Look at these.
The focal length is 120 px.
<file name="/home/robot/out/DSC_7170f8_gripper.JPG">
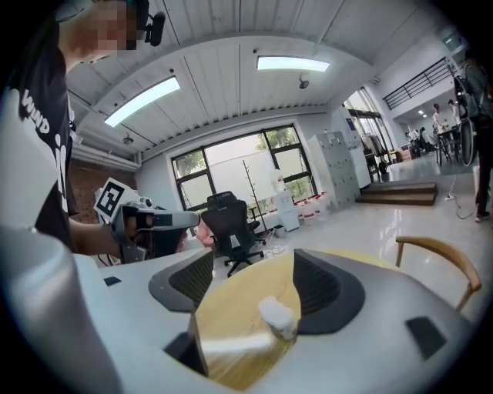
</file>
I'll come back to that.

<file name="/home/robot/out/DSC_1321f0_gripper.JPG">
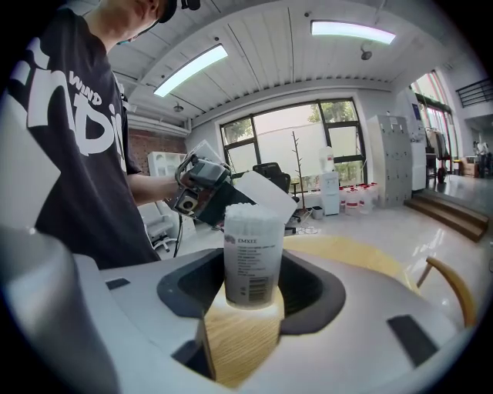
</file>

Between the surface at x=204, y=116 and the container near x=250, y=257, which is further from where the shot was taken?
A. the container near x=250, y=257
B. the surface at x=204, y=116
B.
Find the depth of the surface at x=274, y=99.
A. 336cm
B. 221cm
B.
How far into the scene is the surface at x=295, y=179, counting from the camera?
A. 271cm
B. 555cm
A.
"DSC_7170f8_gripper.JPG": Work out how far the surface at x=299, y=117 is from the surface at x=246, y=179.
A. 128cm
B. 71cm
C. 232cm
C.
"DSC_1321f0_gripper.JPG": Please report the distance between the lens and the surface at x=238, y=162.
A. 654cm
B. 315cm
B.
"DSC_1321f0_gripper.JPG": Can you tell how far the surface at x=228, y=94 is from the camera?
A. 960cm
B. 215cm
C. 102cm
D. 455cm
B.
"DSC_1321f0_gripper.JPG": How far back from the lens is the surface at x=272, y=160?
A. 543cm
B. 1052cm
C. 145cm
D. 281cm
D.
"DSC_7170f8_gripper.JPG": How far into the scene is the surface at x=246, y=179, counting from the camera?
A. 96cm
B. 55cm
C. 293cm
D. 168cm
C.
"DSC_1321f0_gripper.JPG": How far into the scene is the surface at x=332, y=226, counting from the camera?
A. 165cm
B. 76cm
A.
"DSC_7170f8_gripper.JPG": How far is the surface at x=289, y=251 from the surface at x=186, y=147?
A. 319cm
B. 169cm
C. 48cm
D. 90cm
A.
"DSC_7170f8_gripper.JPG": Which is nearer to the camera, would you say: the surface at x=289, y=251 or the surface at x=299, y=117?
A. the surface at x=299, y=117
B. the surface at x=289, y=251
B.
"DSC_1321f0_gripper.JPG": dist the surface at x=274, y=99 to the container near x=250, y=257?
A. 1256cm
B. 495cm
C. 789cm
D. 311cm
D.
